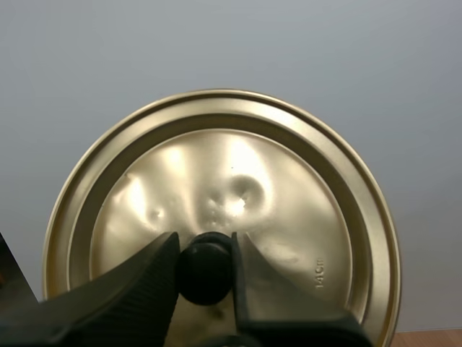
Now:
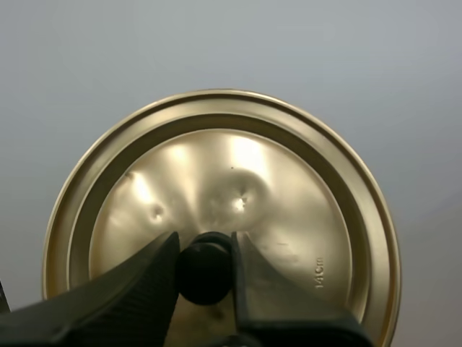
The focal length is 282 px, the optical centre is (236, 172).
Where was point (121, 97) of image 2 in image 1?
[106, 36]
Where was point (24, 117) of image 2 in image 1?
out of view
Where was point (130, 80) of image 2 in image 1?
[114, 13]
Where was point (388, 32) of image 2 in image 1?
out of view
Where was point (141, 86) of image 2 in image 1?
[128, 20]
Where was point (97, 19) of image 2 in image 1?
out of view
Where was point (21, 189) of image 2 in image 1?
[8, 151]
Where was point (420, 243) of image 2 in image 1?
[453, 193]
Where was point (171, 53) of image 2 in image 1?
out of view
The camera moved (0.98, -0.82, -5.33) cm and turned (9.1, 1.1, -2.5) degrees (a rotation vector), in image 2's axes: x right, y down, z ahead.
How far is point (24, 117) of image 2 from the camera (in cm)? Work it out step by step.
Same point in image 1: out of view, so can't triangulate
Depth by eye ≈ 44.8 cm
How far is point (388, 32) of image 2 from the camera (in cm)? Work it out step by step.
Same point in image 1: out of view, so can't triangulate
Depth by eye ≈ 44.4 cm
